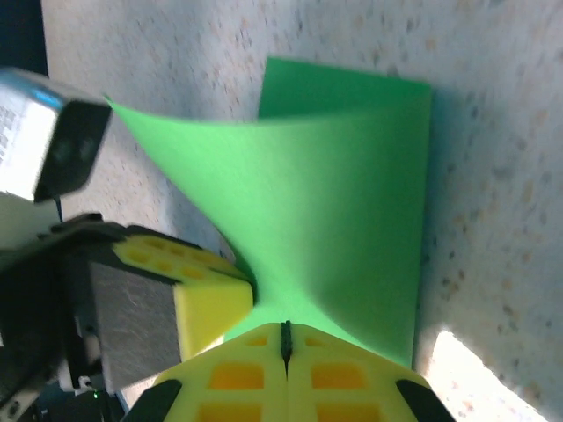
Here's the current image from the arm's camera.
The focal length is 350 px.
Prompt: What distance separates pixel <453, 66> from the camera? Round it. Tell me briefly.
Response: The estimated depth of pixel <453, 66> from the camera is 0.08 m.

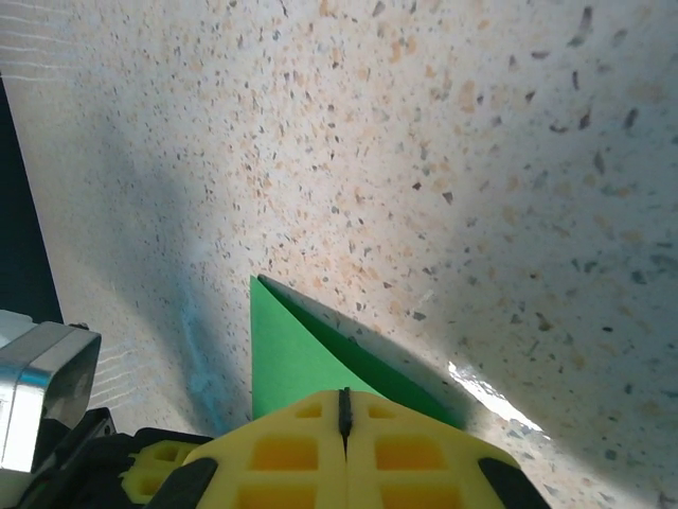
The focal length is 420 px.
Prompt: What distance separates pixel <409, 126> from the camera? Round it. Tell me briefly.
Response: The estimated depth of pixel <409, 126> from the camera is 0.09 m.

